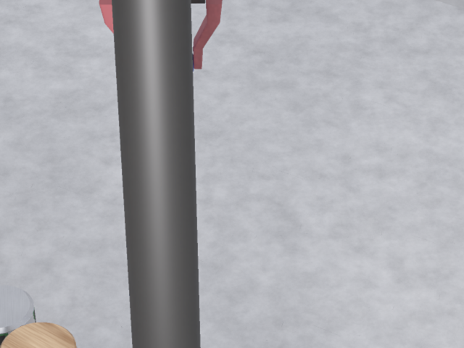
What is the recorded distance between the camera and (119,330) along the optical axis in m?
2.883

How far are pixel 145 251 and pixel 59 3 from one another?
3027mm

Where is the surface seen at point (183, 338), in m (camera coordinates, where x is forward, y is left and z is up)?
(0.975, 0.034, -0.115)

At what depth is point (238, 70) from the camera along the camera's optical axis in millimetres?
3621

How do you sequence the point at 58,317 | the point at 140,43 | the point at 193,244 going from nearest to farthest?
the point at 140,43 < the point at 193,244 < the point at 58,317

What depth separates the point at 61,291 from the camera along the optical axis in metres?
2.975

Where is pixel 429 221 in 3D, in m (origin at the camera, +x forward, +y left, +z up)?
(3.148, -0.445, -0.107)

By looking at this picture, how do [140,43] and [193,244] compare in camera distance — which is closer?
[140,43]

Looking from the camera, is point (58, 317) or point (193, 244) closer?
point (193, 244)

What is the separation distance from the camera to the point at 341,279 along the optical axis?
9.840ft

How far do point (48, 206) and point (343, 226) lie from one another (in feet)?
2.211

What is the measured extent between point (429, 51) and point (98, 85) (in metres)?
0.875

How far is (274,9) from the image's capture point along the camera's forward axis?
151.69 inches

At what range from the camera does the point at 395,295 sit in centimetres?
296.0

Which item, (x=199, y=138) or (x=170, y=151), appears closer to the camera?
(x=170, y=151)

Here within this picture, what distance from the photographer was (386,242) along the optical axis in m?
3.092

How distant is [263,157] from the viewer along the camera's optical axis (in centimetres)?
333.4

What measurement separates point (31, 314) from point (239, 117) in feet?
6.614

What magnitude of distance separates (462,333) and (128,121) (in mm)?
2086

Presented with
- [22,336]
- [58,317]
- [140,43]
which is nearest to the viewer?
[140,43]

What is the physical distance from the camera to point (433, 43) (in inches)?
146.38

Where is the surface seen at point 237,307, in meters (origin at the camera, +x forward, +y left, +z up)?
(2.935, -0.011, -0.279)

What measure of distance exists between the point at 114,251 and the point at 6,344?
1667 mm
